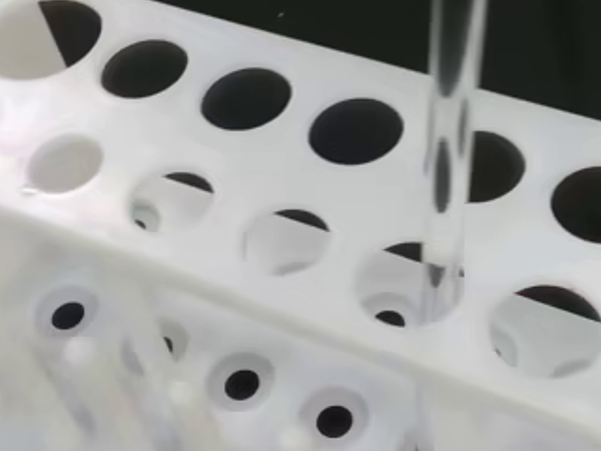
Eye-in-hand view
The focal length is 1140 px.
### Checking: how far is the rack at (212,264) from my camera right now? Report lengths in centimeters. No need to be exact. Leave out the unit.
24

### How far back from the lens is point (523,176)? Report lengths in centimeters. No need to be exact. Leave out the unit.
24

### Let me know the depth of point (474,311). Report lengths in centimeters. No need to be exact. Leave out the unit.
22

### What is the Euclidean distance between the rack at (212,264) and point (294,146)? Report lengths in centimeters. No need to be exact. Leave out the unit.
3

